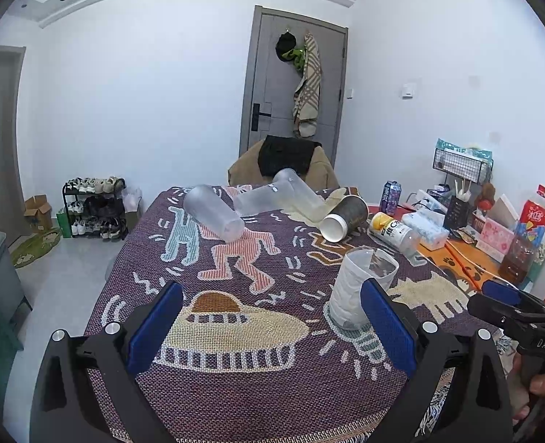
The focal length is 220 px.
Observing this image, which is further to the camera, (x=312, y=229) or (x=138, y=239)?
(x=312, y=229)

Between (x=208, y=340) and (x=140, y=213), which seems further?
(x=140, y=213)

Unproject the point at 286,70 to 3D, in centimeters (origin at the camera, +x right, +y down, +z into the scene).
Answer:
(12.2, -128.1, 158.6)

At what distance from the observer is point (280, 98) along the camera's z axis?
1692mm

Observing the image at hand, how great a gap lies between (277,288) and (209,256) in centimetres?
14.2

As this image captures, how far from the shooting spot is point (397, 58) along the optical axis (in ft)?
3.372

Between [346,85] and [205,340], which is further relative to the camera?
[346,85]

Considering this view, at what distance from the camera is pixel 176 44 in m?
1.271

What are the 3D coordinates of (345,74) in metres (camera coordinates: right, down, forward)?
(0.688, -1.369, 1.679)

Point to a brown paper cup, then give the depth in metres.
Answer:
[345, 218], 0.480 metres

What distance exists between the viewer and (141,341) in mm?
64

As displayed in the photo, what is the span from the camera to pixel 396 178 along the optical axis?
126.2 cm

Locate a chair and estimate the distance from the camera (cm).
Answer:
[245,166], 121.1 cm

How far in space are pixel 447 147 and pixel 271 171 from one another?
2.990 ft

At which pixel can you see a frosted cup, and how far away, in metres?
(214,213), 0.455 metres

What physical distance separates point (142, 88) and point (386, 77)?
188.6 cm

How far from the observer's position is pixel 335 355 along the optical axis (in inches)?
9.26

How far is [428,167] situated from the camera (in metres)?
0.988

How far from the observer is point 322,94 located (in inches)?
68.52

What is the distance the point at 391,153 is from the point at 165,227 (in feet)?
4.576
